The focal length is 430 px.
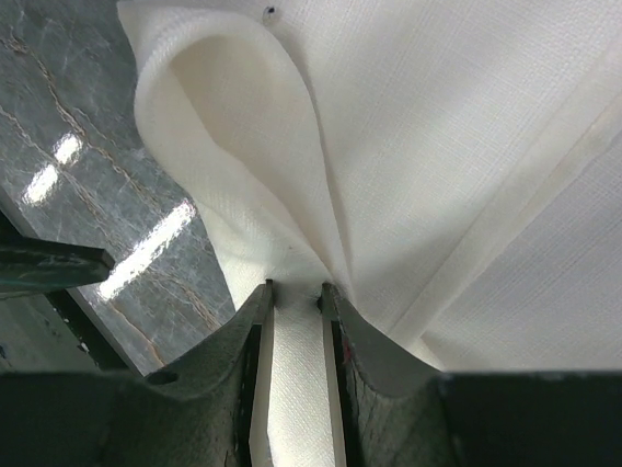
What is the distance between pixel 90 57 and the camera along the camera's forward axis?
0.542 ft

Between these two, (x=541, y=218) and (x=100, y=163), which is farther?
(x=100, y=163)

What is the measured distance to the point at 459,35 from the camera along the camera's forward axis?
11.6 cm

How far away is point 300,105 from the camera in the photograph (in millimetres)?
134

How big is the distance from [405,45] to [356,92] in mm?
19

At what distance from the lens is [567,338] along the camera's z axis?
12.9cm

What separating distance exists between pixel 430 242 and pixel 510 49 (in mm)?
58

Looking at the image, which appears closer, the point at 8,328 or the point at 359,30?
the point at 359,30

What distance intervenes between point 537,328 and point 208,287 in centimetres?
12.1

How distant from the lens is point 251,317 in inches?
4.41

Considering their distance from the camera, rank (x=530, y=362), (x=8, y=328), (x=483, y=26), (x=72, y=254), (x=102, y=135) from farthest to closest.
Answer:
(x=8, y=328), (x=102, y=135), (x=530, y=362), (x=483, y=26), (x=72, y=254)

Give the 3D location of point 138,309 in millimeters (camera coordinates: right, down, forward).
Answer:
(-81, 36, 198)

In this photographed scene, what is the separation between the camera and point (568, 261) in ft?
0.403

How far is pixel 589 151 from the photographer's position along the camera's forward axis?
4.44 inches

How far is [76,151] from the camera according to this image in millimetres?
183

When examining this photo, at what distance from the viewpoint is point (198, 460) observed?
0.057 meters

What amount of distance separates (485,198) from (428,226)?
0.72 inches

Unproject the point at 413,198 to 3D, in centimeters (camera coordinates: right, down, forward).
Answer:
(3.1, -1.1, 13.2)

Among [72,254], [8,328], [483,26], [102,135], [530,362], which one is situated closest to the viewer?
[72,254]

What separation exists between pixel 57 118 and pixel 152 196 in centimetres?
5.6

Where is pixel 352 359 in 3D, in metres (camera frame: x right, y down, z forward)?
(0.008, 0.025, 0.086)

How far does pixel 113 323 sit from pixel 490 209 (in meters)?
0.178

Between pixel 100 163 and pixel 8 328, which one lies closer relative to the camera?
pixel 100 163
